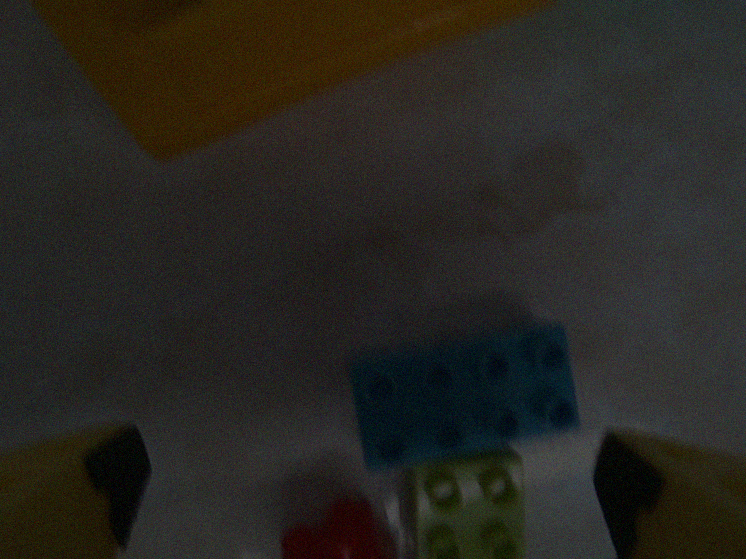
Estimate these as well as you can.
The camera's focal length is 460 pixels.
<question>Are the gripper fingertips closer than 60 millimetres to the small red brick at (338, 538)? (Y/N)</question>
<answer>Y</answer>
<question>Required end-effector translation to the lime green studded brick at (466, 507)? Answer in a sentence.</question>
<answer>Head 28 millimetres right, 43 millimetres down and 20 millimetres forward.</answer>
